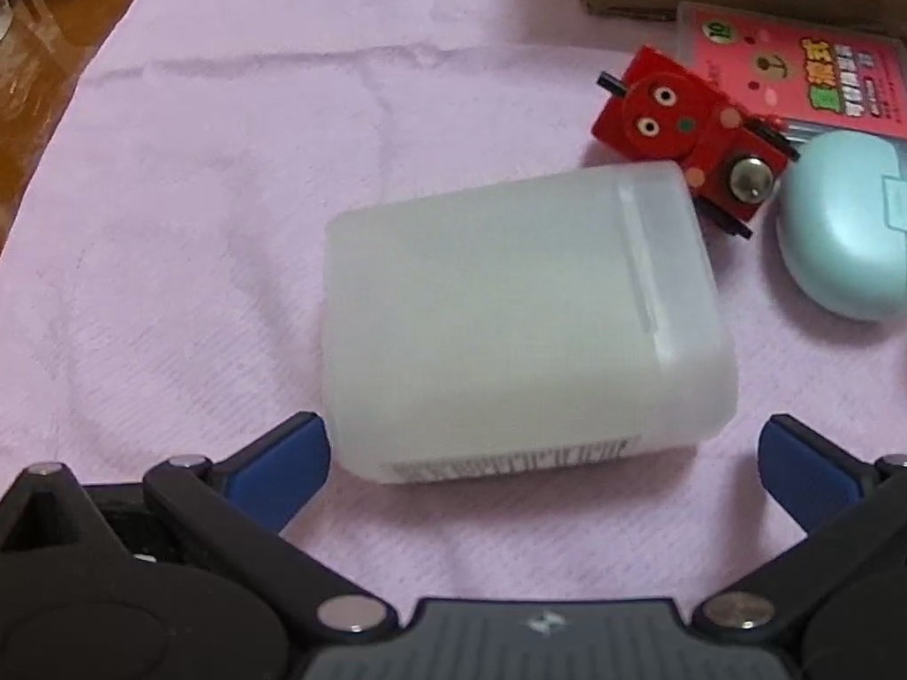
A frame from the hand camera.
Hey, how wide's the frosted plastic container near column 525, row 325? About 8.1 cm
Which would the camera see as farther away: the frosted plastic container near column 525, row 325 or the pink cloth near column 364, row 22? The pink cloth
